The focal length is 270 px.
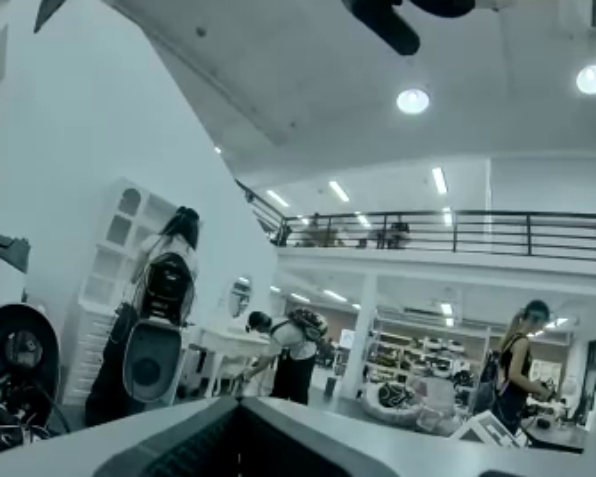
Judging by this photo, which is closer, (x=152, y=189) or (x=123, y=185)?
(x=123, y=185)

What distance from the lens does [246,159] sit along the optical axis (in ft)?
24.830

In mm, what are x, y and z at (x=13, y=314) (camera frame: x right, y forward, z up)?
(-864, 510, -221)

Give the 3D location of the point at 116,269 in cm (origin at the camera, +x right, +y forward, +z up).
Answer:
(-151.3, 189.9, -24.4)

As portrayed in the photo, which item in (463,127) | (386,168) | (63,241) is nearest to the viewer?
(63,241)

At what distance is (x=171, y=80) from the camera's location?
8.331ft

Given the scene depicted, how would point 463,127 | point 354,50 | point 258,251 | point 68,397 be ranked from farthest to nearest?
point 463,127 > point 354,50 > point 258,251 > point 68,397

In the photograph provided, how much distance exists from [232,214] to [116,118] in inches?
66.83

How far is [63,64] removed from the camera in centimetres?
159.0

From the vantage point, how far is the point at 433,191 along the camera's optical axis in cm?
693.1

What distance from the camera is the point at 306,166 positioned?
6.833 meters

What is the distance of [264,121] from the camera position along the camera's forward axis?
641.8 cm

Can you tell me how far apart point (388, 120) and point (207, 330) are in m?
5.432

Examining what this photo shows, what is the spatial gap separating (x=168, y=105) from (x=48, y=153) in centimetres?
134.9

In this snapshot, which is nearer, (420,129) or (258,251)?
(258,251)

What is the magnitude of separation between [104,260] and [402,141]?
6.097 metres

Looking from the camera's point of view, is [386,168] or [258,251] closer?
[258,251]

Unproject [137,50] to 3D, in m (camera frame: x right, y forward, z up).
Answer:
(-1.544, 2.191, 2.039)

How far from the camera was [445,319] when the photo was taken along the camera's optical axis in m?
5.691

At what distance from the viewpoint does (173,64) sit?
5047 mm

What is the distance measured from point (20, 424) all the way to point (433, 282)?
5212 millimetres

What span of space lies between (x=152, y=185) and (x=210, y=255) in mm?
1029

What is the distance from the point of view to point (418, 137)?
5.720 m
